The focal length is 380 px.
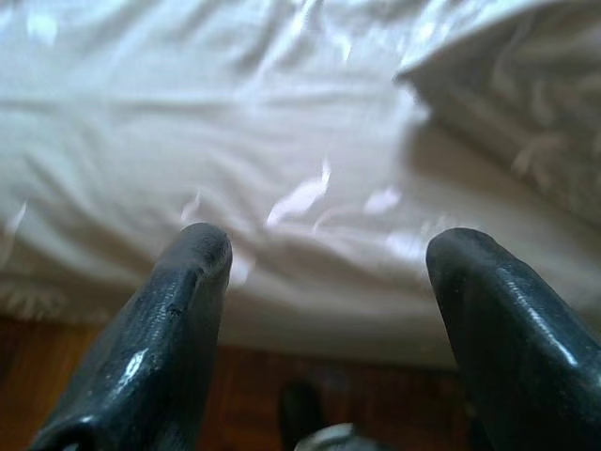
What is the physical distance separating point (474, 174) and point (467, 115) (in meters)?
0.048

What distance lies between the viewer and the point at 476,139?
11.78 inches

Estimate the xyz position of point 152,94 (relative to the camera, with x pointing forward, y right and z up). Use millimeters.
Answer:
(321, -125, 113)

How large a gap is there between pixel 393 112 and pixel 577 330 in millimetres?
286

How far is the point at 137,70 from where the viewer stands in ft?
1.082

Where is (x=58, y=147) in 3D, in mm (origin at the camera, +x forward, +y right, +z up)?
(303, -195, 64)

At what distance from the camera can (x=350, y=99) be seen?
324 mm

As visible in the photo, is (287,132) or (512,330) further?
(287,132)

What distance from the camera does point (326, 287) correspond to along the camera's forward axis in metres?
0.286

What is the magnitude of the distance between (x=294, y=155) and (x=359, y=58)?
0.387 feet

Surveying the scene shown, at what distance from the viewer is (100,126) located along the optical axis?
1.016 feet

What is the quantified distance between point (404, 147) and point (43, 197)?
0.953 feet

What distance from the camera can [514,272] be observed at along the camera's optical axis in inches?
2.83

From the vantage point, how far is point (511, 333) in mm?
65

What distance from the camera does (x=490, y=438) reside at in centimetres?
7.2

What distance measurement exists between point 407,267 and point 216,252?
0.712ft

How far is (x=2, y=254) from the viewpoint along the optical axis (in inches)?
11.71

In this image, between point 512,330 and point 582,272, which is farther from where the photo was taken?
point 582,272

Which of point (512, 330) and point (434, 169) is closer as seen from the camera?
point (512, 330)

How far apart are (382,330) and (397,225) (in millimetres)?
83

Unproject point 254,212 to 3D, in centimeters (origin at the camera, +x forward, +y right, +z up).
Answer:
(28.8, -3.4, 1.0)
